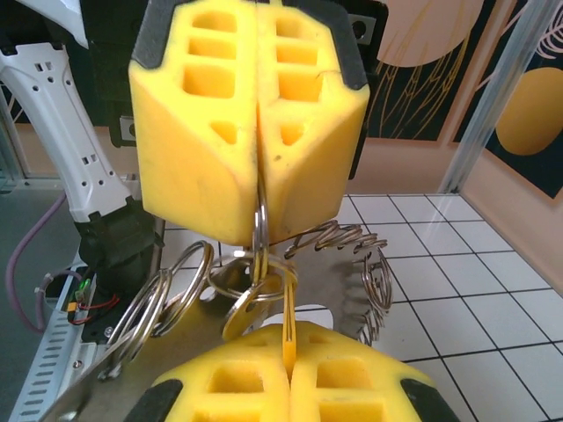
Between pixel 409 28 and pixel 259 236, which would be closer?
pixel 259 236

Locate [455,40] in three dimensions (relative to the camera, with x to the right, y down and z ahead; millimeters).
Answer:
(356, -358, 705)

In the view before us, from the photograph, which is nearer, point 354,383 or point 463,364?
point 354,383

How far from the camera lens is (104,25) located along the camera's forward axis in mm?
106

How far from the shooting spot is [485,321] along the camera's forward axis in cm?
55.8

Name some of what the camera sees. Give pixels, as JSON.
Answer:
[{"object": "flat grey ring", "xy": [339, 281]}, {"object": "thin yellow-orange key", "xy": [288, 318]}]

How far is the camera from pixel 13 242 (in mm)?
564

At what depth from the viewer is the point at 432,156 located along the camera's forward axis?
0.872 m

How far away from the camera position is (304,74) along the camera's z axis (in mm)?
76

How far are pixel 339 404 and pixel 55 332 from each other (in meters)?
0.515

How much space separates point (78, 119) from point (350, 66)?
40.6cm

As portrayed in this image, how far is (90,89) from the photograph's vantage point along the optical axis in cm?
62.4

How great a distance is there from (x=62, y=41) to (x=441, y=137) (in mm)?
785

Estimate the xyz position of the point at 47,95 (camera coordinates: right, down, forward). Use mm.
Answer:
(-251, -128, 368)

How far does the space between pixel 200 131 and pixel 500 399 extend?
562 mm

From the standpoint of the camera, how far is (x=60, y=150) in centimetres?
38.6

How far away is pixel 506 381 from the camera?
476 millimetres

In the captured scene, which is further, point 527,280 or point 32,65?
point 527,280
